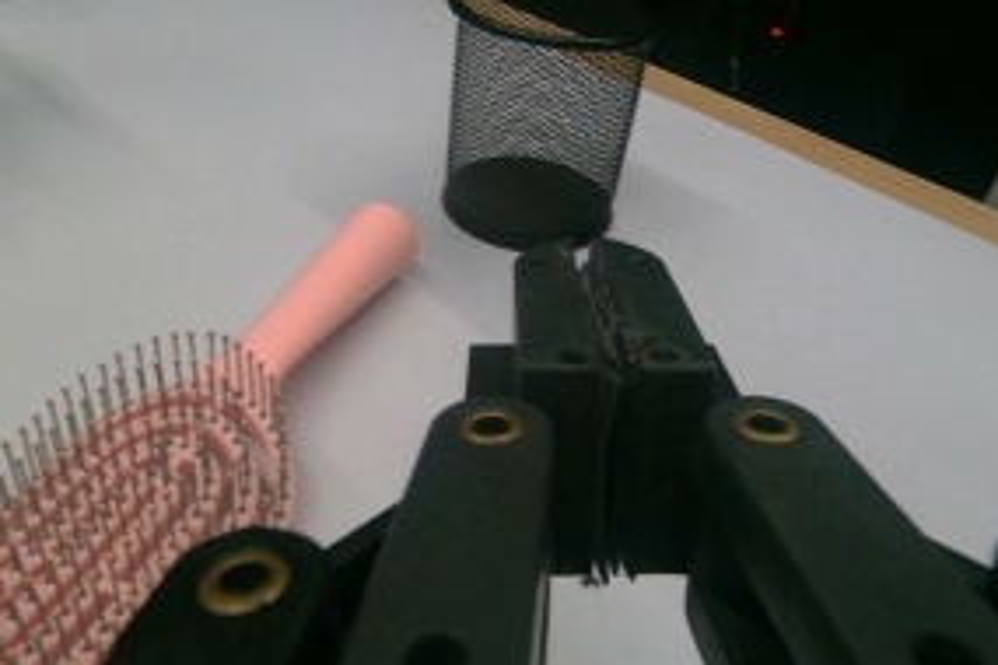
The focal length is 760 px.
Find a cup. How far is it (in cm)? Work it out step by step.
Location: (576, 85)
Endpoints: (453, 110), (631, 117)
Apparent span = √((631 − 453)² + (117 − 110)²) = 178 px
True span ≈ 7.7 cm
Depth = focal length × true span ÷ apparent span = 760 × 7.7 ÷ 178 = 32.9 cm
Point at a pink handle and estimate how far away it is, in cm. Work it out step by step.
Location: (365, 257)
Endpoints: (310, 266), (355, 311)
Apparent span = √((355 − 310)² + (311 − 266)²) = 64 px
True span ≈ 2.2 cm
Depth = focal length × true span ÷ apparent span = 760 × 2.2 ÷ 64 = 26.1 cm
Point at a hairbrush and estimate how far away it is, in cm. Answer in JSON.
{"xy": [8, 579], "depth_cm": 17.8}
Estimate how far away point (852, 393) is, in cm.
28.4
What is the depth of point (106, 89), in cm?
42.2
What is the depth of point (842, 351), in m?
0.305
